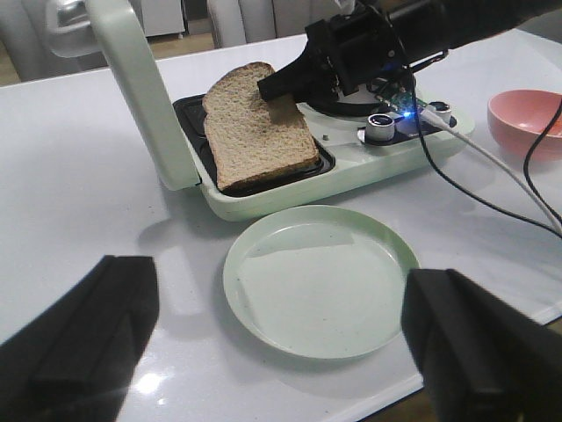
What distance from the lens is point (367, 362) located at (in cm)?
35.1

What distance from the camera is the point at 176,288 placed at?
41.3 cm

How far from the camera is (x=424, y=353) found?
0.09 metres

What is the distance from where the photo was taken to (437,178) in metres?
0.55

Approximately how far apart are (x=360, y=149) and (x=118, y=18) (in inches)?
11.43

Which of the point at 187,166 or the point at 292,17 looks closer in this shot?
the point at 187,166

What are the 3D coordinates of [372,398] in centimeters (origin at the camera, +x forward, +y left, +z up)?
(32.8, -6.9, -15.6)

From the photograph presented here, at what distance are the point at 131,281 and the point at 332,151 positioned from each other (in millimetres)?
418

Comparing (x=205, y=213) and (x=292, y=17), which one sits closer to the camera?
(x=205, y=213)

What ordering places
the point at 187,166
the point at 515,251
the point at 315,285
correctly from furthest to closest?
1. the point at 515,251
2. the point at 315,285
3. the point at 187,166

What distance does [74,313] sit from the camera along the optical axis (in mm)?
80

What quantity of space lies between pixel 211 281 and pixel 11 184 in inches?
12.98

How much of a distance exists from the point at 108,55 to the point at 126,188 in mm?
268

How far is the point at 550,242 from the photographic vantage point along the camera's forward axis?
45.5 cm

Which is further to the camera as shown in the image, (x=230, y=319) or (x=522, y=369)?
(x=230, y=319)

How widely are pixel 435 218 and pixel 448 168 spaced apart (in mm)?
106

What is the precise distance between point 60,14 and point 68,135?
11.93 inches

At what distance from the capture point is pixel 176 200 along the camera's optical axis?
1.708 feet

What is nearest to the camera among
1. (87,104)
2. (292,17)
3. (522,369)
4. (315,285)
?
(522,369)

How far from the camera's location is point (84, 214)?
0.51m

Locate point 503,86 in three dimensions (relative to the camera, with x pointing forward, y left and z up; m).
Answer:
(0.755, -0.386, 0.182)

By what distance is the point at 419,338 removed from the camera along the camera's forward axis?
96 mm

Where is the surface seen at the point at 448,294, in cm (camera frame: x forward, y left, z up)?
(9.3, -3.6, -2.2)
